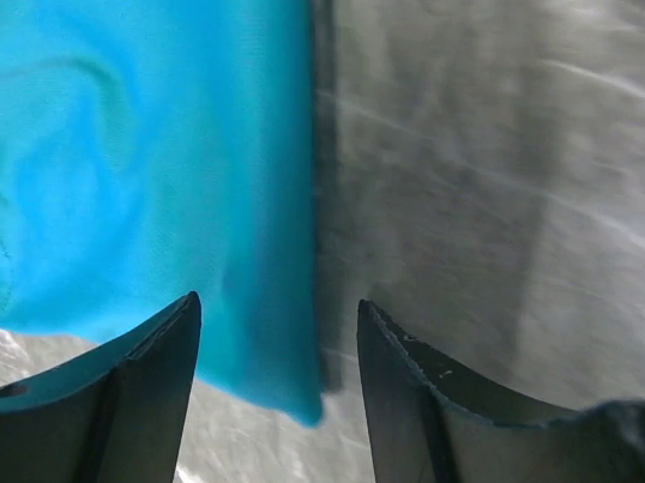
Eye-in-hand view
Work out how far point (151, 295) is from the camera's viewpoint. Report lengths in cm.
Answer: 17.0 cm
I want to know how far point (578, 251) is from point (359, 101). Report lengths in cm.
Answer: 7.3 cm
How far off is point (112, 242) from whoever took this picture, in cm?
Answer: 17.5 cm
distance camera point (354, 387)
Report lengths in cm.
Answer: 16.1 cm
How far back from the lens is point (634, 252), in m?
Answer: 0.120 m
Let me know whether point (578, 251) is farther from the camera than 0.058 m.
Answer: yes
